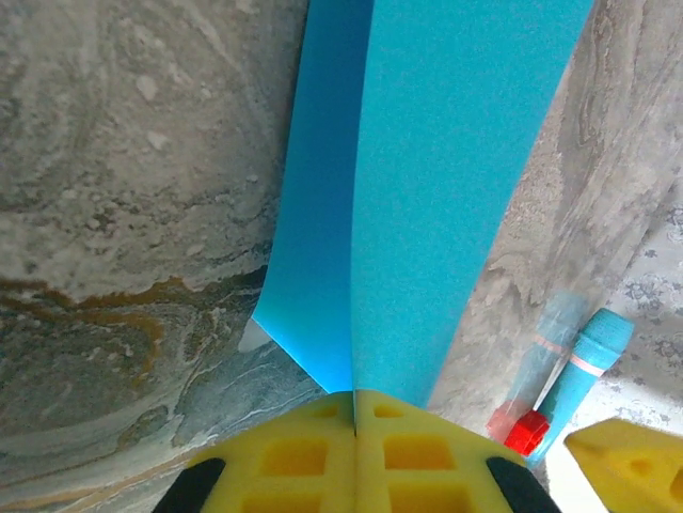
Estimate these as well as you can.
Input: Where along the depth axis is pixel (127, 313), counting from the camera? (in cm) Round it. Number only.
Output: 7
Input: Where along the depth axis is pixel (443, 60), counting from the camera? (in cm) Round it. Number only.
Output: 8
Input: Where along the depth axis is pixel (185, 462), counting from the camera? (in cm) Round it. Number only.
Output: 9
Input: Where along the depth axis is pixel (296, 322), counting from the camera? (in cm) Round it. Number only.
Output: 9
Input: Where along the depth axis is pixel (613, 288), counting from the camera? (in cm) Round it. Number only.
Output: 52
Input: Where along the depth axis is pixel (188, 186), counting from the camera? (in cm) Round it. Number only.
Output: 6
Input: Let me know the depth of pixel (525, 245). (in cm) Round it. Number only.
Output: 20
